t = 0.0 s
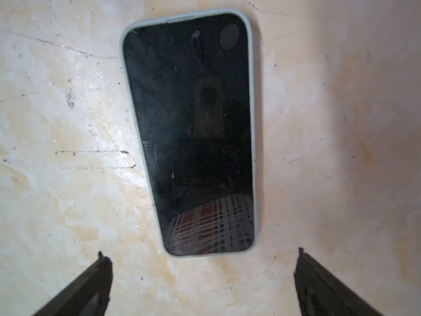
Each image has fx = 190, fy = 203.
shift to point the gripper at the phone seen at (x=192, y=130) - left 5 mm, then up 51 mm
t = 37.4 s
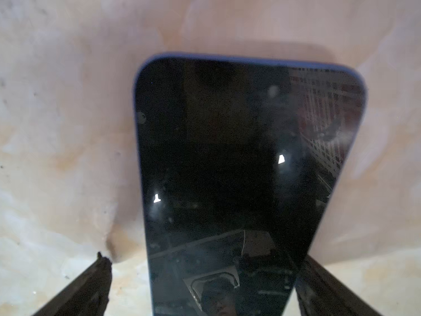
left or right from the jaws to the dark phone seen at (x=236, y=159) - right
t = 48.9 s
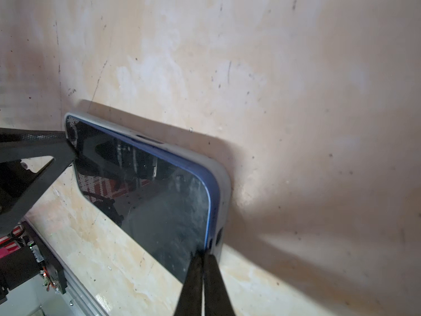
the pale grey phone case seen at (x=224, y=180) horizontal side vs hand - right
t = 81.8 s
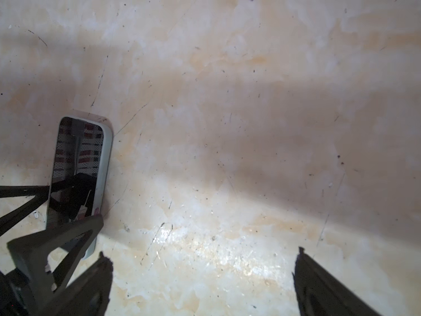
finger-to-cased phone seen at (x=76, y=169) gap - 201 mm
